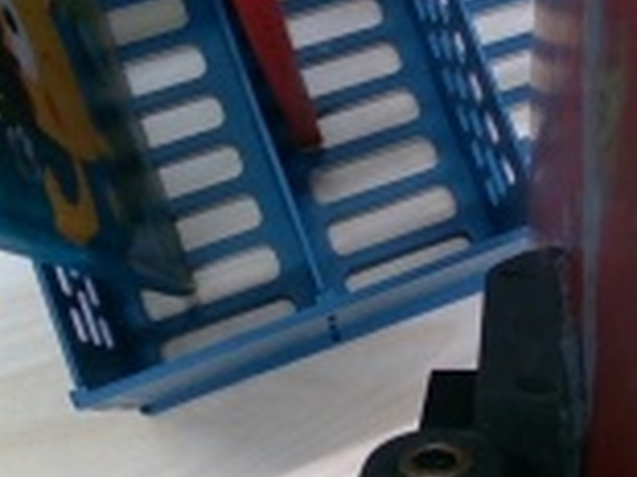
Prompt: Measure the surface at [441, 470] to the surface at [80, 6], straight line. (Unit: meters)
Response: 0.341

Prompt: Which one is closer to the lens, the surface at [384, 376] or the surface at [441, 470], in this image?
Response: surface at [441, 470]

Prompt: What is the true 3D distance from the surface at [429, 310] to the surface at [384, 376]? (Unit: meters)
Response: 0.035

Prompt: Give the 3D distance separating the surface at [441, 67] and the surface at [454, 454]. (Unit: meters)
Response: 0.325

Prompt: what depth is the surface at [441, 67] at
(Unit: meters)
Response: 0.387

